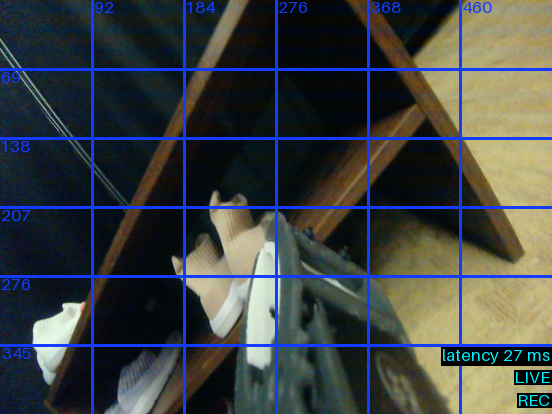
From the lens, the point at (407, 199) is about 30 cm away.
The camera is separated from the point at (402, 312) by 22 cm.
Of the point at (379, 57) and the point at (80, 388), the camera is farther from the point at (80, 388).
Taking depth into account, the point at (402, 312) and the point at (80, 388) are 42 cm apart.
